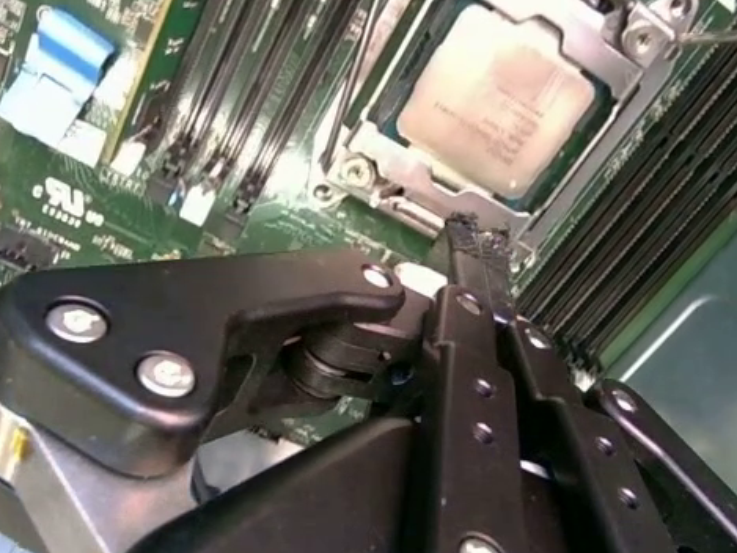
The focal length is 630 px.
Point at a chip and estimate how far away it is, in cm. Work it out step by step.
Location: (495, 106)
Endpoints: (452, 170), (545, 30)
Span in pixels = √((545 − 452)² + (170 − 30)²) = 168 px
Physical span ≈ 4.3 cm
Depth = focal length × physical span ÷ span in pixels = 630 × 4.3 ÷ 168 = 16.1 cm
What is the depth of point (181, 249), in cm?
19.4
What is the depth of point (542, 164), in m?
0.176
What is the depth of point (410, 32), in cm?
16.1
